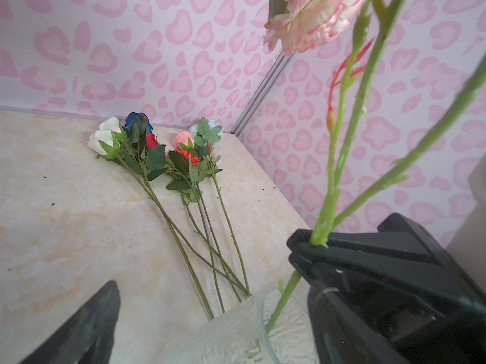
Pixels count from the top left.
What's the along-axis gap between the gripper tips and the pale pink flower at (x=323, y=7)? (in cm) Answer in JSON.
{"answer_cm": 9.1}
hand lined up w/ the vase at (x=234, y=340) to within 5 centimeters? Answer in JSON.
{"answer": false}
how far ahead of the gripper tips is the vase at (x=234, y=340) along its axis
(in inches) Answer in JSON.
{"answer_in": 1.5}
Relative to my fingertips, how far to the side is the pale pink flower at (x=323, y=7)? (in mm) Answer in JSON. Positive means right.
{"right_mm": 67}
